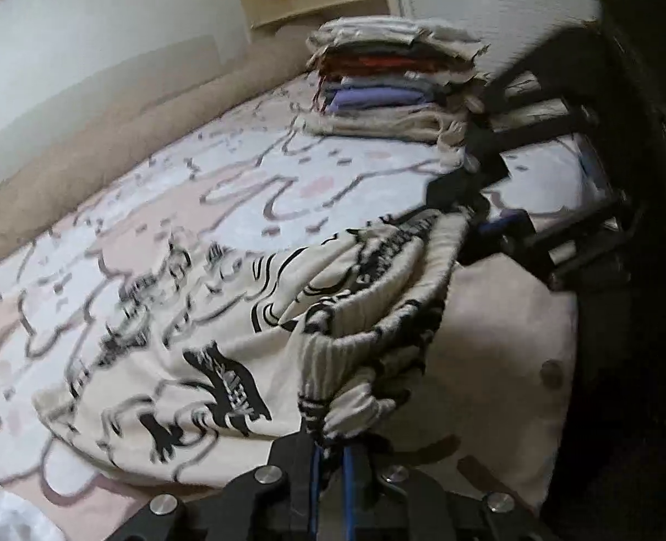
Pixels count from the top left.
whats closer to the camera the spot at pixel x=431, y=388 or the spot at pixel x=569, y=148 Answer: The spot at pixel x=431, y=388
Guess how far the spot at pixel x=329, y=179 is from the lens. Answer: 0.484 meters
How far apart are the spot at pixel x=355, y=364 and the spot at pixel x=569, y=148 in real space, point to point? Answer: 0.567 meters
